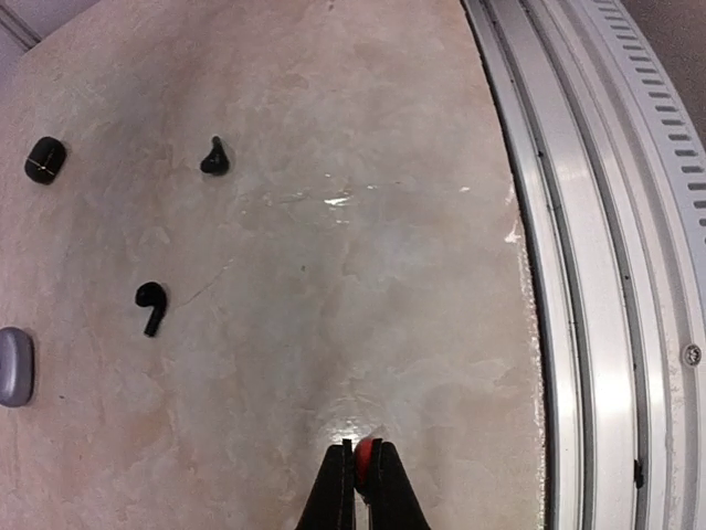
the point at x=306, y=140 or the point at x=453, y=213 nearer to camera the point at x=453, y=213
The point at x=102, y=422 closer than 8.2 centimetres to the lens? no
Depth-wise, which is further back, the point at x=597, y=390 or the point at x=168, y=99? the point at x=168, y=99
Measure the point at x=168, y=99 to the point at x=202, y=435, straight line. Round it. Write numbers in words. twenty-five centimetres
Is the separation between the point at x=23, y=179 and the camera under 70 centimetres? yes
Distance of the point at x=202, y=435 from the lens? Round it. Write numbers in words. eighteen centimetres
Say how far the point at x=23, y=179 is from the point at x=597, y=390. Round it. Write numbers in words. fifty-one centimetres
